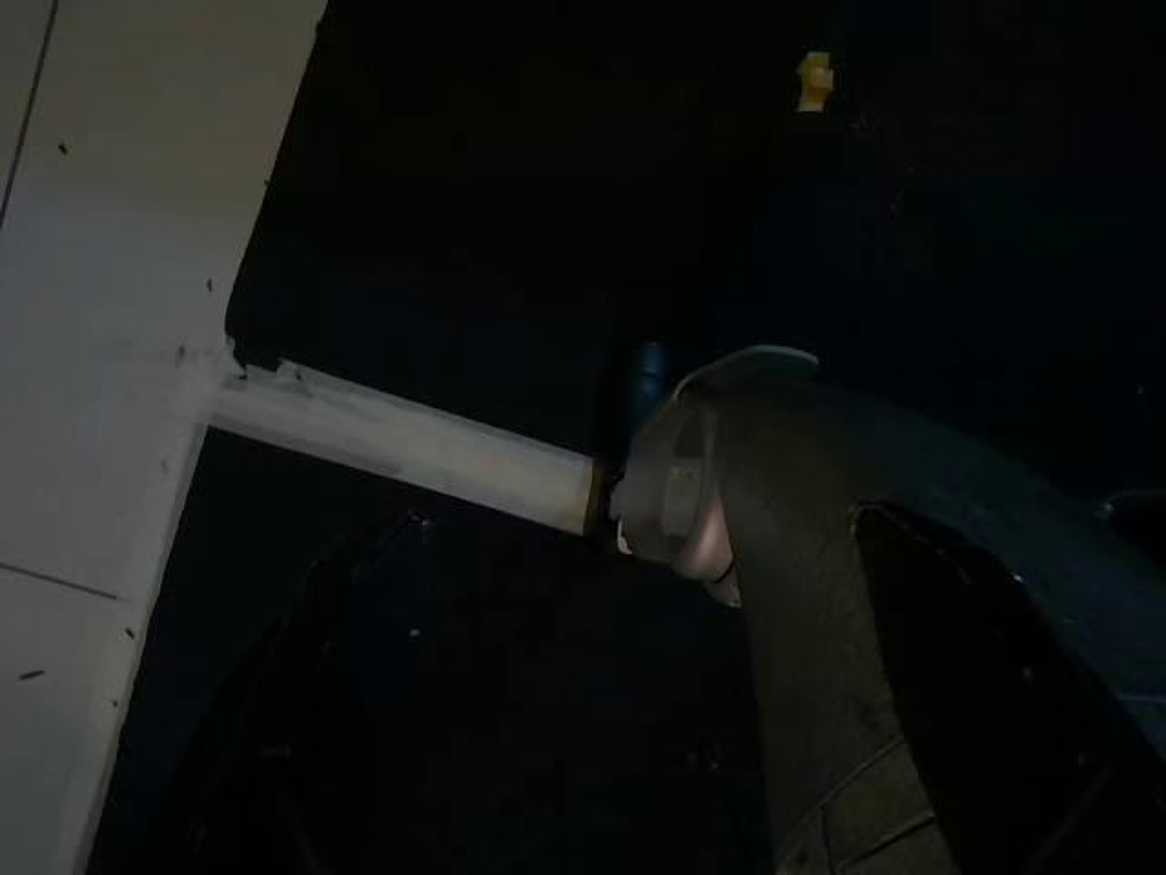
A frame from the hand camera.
The longest measurement of the white tape strip is around 329 millimeters.
Width-wise, the white tape strip comes in at 69 millimeters.
In this image, the depth of the white tape strip is roughly 634 millimeters.
